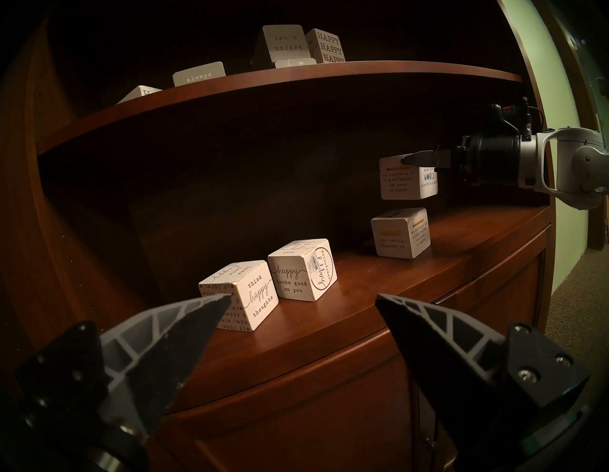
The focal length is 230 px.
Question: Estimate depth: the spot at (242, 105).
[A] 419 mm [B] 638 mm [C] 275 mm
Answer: C

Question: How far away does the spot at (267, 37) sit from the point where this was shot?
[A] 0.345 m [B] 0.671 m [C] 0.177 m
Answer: A

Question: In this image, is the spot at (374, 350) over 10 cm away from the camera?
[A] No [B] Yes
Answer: B

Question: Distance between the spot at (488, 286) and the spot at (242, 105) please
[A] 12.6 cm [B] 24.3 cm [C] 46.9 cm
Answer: C

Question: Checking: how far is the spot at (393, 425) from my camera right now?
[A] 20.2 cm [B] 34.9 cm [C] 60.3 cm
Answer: B

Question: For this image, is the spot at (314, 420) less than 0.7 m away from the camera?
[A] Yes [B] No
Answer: A

